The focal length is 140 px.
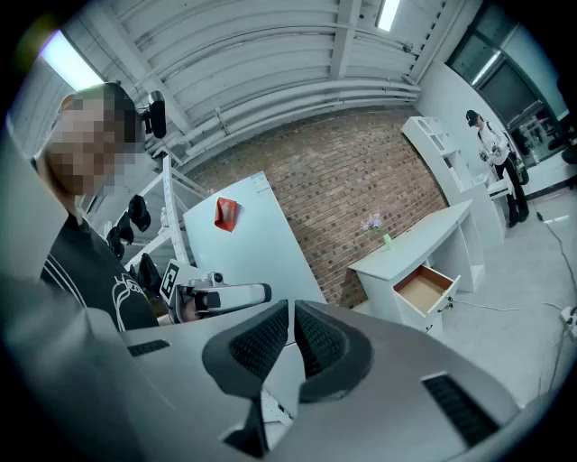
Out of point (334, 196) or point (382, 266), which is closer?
point (382, 266)

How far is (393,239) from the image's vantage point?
48.83 inches

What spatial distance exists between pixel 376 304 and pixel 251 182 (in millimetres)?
1348

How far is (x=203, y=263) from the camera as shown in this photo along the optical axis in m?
0.654

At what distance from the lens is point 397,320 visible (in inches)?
26.23

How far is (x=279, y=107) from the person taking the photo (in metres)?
1.303

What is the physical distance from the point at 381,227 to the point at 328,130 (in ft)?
4.554

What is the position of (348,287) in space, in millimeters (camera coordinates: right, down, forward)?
(579, 573, 1215)

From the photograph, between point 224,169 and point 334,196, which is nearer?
point 334,196

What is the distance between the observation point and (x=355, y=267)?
3.656 feet

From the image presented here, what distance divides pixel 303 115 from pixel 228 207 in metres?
1.793

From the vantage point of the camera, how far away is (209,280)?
21.5 centimetres

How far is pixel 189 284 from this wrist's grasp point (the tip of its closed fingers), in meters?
0.169

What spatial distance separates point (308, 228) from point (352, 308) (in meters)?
0.912

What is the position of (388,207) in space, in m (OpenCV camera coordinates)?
(1.110, -0.247, 1.327)

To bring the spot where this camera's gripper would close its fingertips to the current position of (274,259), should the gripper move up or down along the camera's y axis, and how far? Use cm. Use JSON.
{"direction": "down", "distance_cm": 9.3}

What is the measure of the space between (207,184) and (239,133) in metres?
0.727

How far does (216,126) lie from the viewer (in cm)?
118.5

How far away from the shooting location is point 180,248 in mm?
618

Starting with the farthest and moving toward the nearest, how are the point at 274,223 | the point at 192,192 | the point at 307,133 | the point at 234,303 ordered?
the point at 307,133 > the point at 192,192 > the point at 274,223 > the point at 234,303

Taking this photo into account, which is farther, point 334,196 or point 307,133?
point 307,133

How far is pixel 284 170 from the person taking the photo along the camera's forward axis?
1.440 m

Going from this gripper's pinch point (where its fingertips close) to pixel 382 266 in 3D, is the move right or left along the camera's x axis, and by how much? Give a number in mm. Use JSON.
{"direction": "right", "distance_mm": 646}

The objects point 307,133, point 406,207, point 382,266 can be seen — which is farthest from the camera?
point 307,133

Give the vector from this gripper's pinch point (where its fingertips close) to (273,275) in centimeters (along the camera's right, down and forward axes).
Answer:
(-6.9, 17.1, 52.4)

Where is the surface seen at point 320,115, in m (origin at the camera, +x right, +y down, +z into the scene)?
(0.442, -1.613, 1.586)

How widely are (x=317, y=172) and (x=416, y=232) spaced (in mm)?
1168
